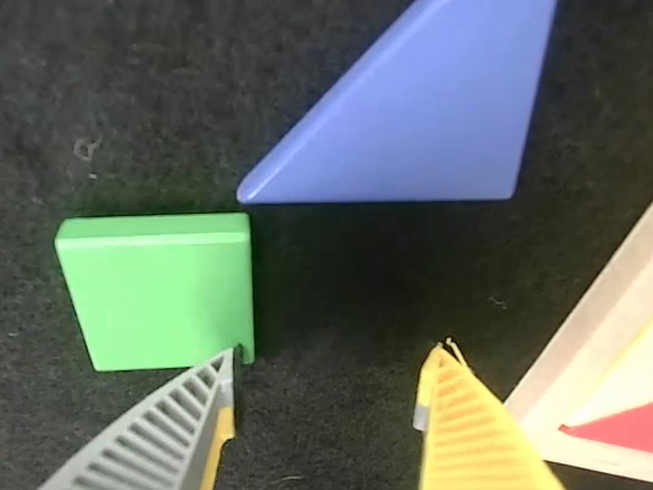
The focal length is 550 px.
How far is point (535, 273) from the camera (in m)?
0.11
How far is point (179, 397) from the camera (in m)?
0.10
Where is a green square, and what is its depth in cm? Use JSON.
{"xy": [155, 291], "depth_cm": 10.8}
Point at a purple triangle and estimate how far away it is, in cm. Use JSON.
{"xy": [426, 115], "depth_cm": 8.8}
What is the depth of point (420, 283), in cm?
11.5
